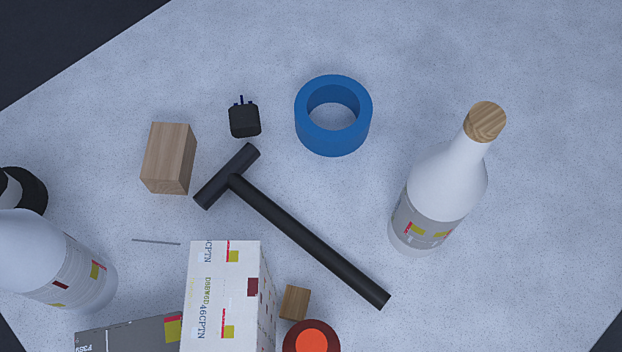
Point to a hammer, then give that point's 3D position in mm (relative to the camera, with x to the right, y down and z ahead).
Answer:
(286,223), at (-32, 62, 647)

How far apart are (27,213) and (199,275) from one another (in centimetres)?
19.4

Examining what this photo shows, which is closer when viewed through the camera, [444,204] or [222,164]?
[444,204]

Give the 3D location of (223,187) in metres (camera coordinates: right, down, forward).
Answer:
(-0.120, 0.016, 0.673)

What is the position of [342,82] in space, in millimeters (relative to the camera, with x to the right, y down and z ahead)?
(46, -135, 710)

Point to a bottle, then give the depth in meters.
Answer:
[444, 184], 0.466 meters

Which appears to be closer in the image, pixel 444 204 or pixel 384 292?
pixel 444 204

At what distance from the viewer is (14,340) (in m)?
1.384

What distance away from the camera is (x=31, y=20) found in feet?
6.078

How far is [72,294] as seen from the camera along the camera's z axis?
544 millimetres

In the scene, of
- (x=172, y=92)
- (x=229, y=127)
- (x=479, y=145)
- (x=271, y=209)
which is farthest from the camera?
(x=172, y=92)

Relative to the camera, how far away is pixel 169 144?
66.2 cm

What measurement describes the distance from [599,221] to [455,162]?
360 millimetres

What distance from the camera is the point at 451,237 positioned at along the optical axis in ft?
2.185

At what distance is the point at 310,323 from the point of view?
50.5cm

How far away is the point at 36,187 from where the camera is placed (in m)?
0.659

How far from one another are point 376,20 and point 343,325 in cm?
49.4

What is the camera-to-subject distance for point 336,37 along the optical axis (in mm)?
804

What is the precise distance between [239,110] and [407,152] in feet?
0.826
